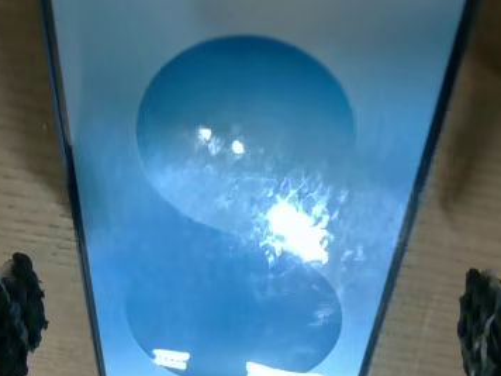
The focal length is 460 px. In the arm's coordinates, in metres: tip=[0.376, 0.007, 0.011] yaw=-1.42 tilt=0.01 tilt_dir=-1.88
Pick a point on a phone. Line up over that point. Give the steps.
Phone: pixel (258, 140)
Going straight down, the gripper lands at: (249, 261)
Offset right in the image ≈ 0.001 m
Offset up in the image ≈ 0.032 m
Image right, in the arm's axes = (cos(yaw), sin(yaw)) = (cos(-1.42), sin(-1.42)) = (0.150, -0.989)
Image up, in the arm's axes = (-sin(yaw), cos(yaw)) = (0.989, 0.150)
Move = offset right * image right + offset up * image up = 0.001 * (0.150, -0.989) + 0.032 * (0.989, 0.150) = (0.032, 0.004) m
Target = tip + move = (0.376, 0.007) + (0.032, 0.004) = (0.408, 0.011) m
Length of the move = sqrt(0.032^2 + 0.004^2) = 0.032 m
Already lined up (within 0.02 m)? 0.032 >= 0.02, so no
